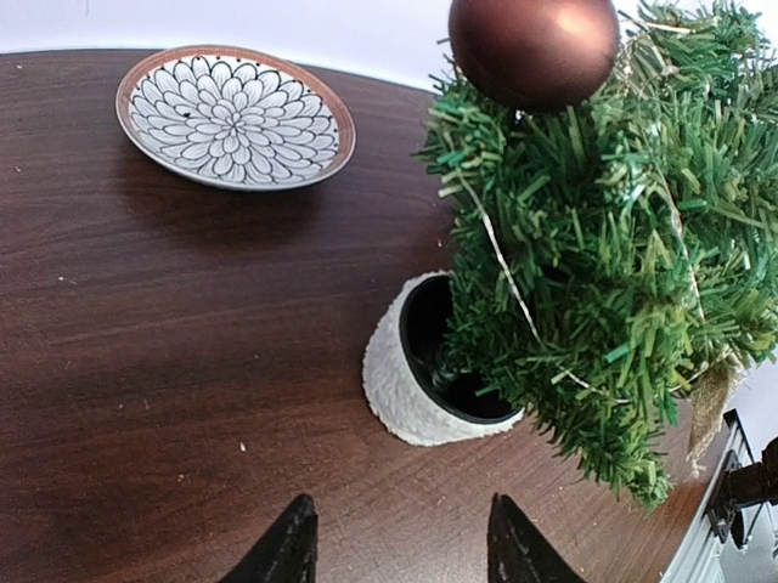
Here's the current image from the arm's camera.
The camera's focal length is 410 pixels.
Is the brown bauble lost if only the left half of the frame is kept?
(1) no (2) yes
(2) yes
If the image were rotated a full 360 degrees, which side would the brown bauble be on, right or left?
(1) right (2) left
(1) right
